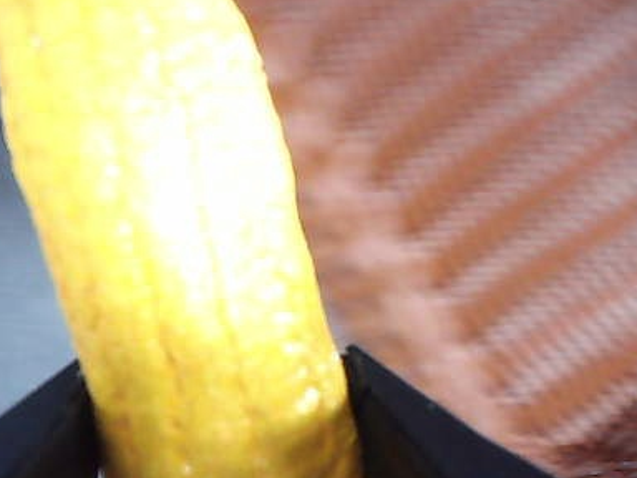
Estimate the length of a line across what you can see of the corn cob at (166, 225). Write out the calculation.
Physical span ~ 4.4 cm
Edges: (47, 260), (293, 188)
Span in the image = sqrt((293 - 47)**2 + (260 - 188)**2) = 256 px
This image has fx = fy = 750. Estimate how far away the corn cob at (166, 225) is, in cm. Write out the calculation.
Depth = focal length * physical span / span in the image = 750 * 4.4 / 256 = 12.9 cm
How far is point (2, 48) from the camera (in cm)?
12.4
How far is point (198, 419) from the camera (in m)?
0.127
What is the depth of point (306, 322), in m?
0.131
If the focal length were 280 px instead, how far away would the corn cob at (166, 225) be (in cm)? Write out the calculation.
Depth = focal length * physical span / span in the image = 280 * 4.4 / 256 = 4.8 cm
